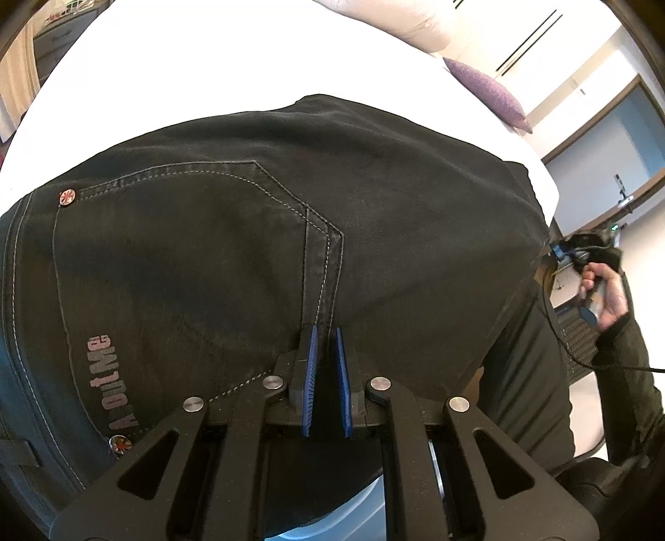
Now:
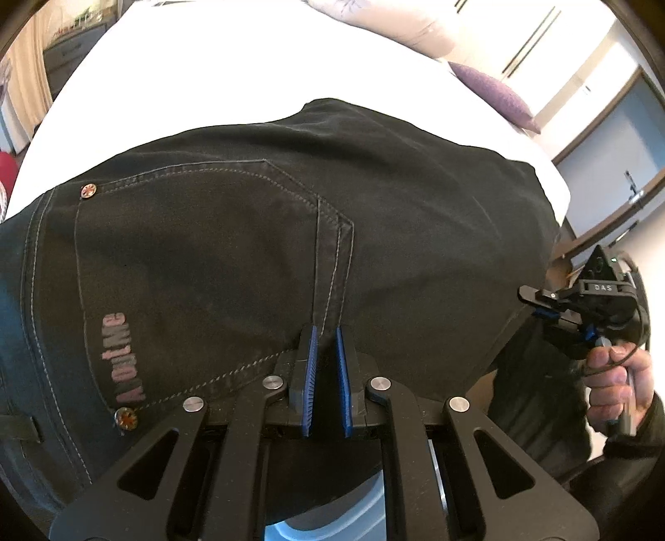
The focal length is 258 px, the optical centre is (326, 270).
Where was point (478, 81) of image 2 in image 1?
[472, 78]
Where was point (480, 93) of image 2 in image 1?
[473, 89]
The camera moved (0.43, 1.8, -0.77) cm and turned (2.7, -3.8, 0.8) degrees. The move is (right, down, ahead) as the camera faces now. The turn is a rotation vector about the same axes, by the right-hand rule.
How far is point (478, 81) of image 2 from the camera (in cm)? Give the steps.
Match in image 1: (472, 78)
Lens distortion: too large to triangulate
Depth by eye ≈ 65.2 cm
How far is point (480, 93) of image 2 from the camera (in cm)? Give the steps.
Match in image 1: (473, 89)
Lens distortion: too large to triangulate
Depth by eye ≈ 67.3 cm
